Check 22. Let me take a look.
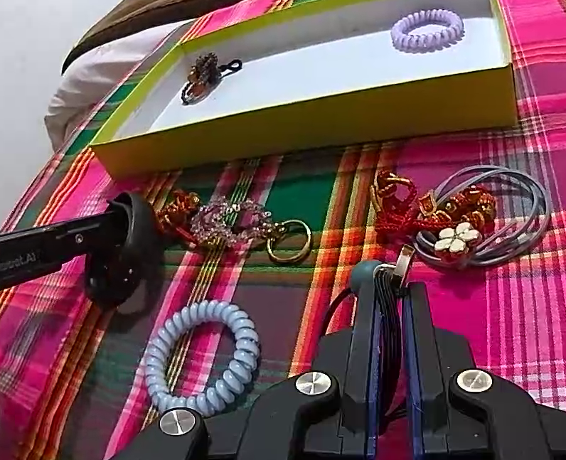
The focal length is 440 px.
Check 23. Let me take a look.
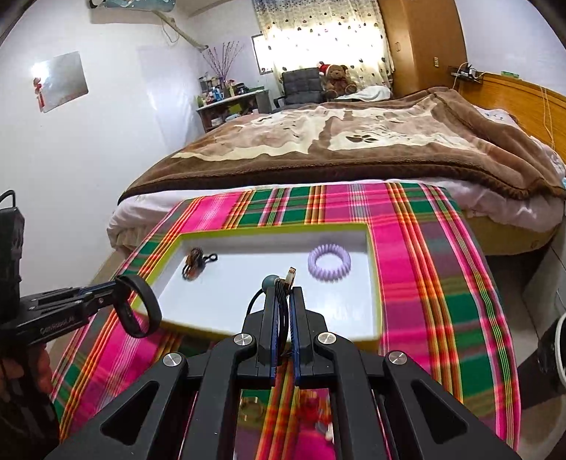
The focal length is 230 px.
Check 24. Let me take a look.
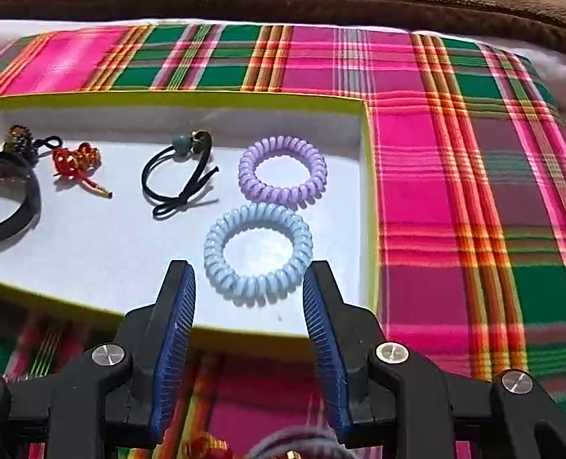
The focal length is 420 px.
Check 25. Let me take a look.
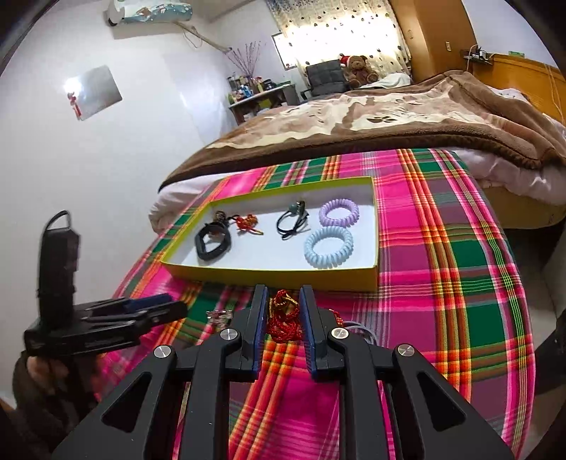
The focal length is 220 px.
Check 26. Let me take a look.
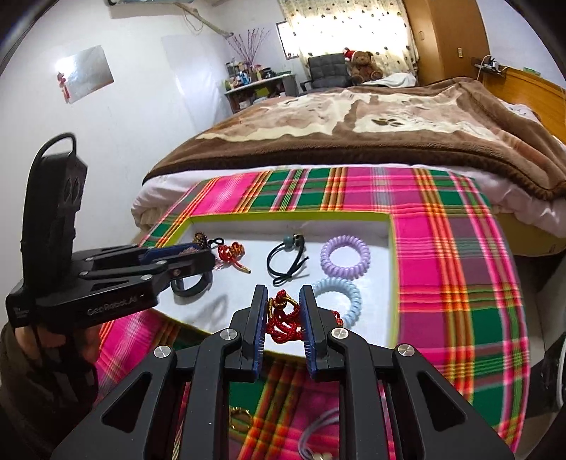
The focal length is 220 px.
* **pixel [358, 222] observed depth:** 8.7 inches
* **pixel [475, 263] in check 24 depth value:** 8.1 inches
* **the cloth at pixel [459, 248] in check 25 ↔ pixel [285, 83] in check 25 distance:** 107.1 inches
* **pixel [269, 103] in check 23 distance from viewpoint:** 91.1 inches
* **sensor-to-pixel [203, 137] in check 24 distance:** 9.8 inches
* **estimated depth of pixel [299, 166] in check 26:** 19.7 inches
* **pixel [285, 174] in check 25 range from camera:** 16.7 inches
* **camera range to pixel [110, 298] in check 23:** 6.1 inches
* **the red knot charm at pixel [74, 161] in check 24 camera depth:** 9.5 inches
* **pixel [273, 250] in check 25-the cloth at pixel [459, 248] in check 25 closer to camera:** the cloth at pixel [459, 248] in check 25
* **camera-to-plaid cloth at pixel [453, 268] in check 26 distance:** 6.5 inches
